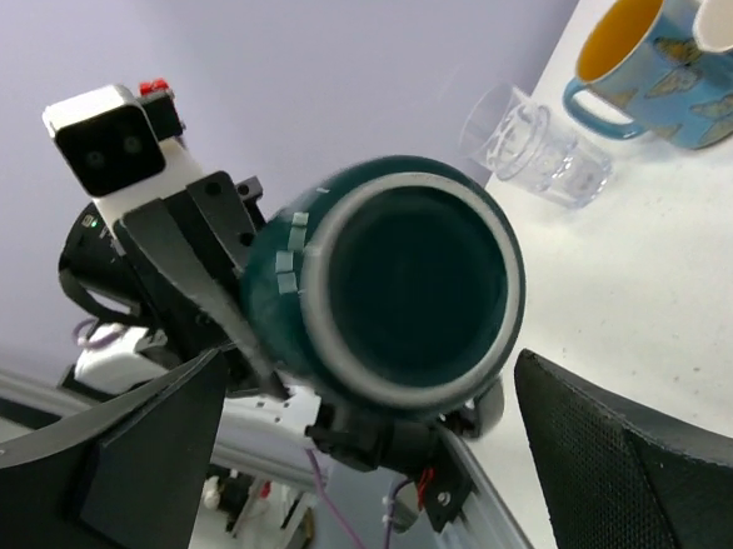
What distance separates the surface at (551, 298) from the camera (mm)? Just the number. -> 503
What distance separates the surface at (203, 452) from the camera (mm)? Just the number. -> 126
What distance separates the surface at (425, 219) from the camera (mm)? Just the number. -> 131
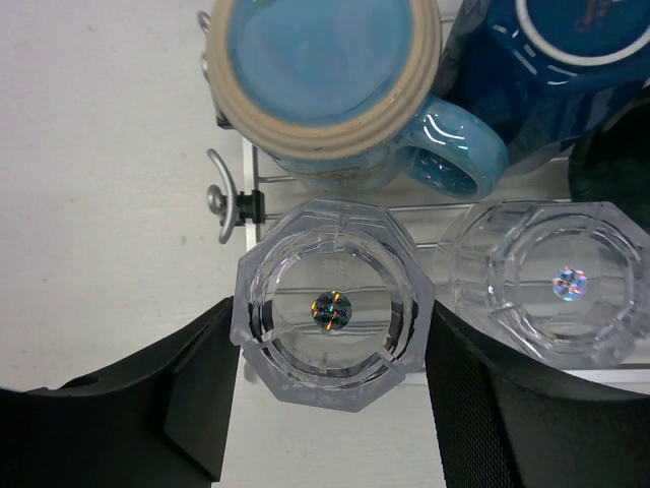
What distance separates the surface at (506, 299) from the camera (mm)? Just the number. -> 155
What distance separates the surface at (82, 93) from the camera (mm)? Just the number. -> 317
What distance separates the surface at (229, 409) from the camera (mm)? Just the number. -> 124
